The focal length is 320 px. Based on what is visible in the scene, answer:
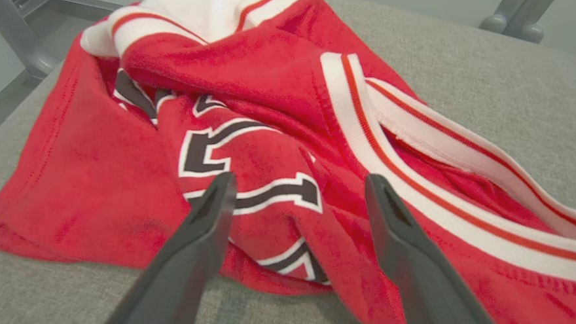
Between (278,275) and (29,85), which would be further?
(29,85)

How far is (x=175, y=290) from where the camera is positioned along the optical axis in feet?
0.219

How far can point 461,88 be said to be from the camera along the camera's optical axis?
0.224 metres

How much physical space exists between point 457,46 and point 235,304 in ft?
0.835

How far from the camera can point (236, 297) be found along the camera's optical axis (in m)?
0.143

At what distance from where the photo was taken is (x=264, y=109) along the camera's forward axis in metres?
0.147

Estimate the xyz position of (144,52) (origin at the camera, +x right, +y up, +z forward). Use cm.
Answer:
(-6.4, 4.9, 14.3)

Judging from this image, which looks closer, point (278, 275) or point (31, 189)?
point (278, 275)

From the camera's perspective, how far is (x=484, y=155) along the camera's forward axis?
16.4 centimetres

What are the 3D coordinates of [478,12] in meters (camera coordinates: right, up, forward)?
(0.328, 0.257, 0.540)

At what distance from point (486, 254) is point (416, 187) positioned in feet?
0.120

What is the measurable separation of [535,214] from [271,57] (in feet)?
0.474

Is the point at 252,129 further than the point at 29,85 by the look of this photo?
No

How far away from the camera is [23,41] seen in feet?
1.845

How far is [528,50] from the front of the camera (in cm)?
26.4

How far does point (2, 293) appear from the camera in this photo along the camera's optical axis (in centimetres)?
14.3

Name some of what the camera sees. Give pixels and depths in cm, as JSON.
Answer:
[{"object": "lettering", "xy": [297, 188], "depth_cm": 10.7}]

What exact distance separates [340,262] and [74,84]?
8.31 inches
